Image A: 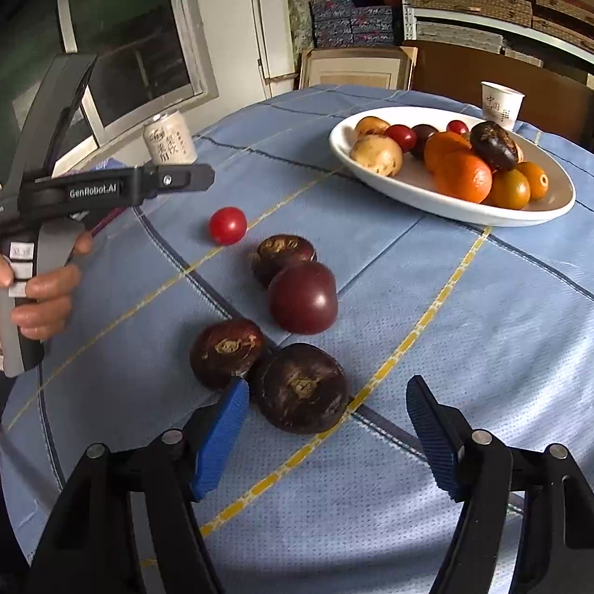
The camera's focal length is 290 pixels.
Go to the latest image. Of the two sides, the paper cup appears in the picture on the right.
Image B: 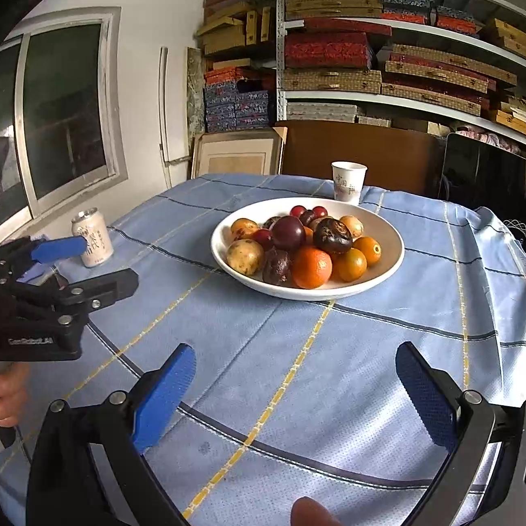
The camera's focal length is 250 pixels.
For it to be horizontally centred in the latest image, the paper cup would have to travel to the left.
